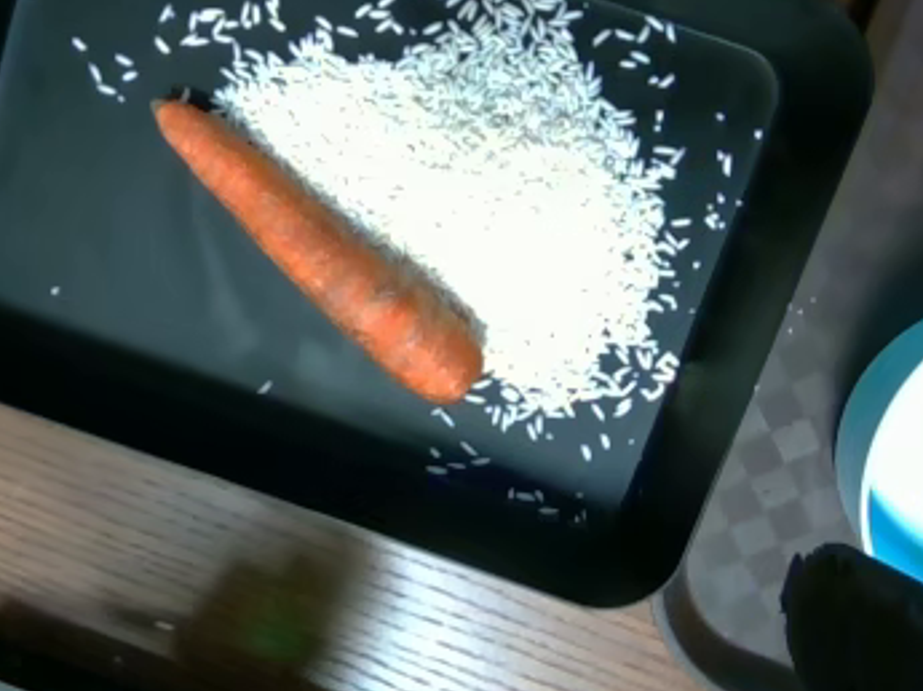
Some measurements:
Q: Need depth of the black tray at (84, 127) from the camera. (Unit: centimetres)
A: 29.3 cm
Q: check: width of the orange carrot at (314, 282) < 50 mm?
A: yes
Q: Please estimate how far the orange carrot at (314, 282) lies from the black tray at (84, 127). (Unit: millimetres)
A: 98 mm
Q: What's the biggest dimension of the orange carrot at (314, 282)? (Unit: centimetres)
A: 13.4 cm
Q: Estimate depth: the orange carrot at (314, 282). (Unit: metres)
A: 0.271 m
